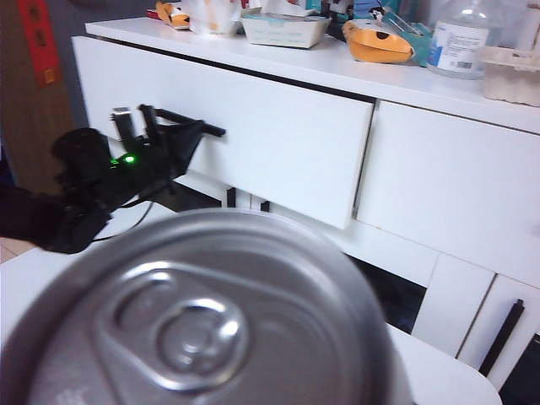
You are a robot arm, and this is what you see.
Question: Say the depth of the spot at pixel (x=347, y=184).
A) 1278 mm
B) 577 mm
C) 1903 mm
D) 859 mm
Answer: B)

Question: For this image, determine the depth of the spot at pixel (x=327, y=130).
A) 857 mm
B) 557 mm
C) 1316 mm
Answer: B)

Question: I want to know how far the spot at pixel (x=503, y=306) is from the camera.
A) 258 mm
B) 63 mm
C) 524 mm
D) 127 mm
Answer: C)

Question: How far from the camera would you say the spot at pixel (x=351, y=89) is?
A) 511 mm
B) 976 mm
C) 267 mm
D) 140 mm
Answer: A)

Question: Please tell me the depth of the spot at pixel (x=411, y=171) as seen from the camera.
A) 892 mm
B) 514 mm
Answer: B)

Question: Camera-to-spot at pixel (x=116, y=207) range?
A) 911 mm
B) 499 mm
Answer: B)

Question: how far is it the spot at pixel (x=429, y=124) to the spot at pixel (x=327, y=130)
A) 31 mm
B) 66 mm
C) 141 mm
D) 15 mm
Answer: C)

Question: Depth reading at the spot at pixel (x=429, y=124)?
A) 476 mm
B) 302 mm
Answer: A)

